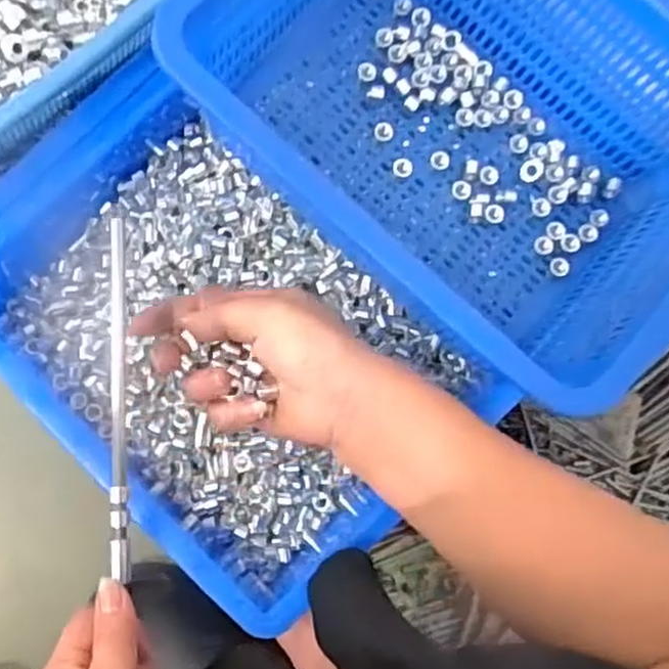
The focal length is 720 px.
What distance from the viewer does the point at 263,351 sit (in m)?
0.387

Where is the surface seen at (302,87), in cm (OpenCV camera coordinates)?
(-2.6, -16.2, 50.3)

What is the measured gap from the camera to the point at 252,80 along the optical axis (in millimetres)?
487

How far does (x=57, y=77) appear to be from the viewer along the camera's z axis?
45.1cm

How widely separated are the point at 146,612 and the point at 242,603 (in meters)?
0.221

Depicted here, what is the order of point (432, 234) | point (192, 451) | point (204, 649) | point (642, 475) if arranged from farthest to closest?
point (642, 475), point (204, 649), point (432, 234), point (192, 451)

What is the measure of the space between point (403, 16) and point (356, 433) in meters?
0.298

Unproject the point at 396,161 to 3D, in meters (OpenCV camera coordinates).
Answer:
(0.035, -0.110, 0.499)

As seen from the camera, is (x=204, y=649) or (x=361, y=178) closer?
(x=361, y=178)

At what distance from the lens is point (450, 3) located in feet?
1.700

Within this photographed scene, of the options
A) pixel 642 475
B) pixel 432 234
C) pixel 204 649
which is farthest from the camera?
pixel 642 475

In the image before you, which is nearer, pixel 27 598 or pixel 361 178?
pixel 361 178

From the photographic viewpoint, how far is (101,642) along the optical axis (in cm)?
34.7

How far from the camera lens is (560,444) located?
0.654 meters

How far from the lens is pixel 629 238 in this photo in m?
0.498

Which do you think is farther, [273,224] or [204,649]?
[204,649]

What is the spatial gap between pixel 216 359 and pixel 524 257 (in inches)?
8.77

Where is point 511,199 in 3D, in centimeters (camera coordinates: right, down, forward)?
(11.1, -8.5, 51.5)

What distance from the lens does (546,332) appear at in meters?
0.475

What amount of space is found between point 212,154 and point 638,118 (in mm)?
270

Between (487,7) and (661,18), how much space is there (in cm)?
10.6

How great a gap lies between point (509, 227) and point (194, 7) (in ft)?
0.825

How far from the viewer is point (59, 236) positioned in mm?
485
